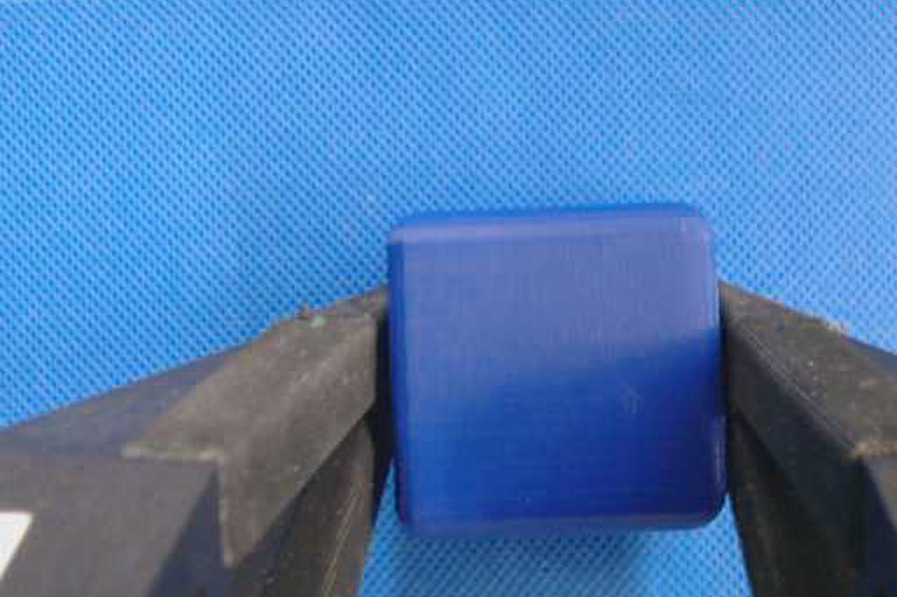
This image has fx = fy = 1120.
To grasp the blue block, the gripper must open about 0.041 m.
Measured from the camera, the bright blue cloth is 0.181 m away.
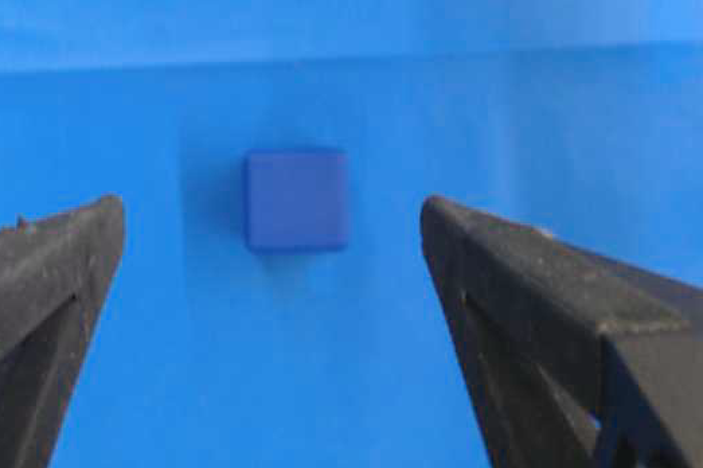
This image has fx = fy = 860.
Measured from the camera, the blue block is 0.335 m away.
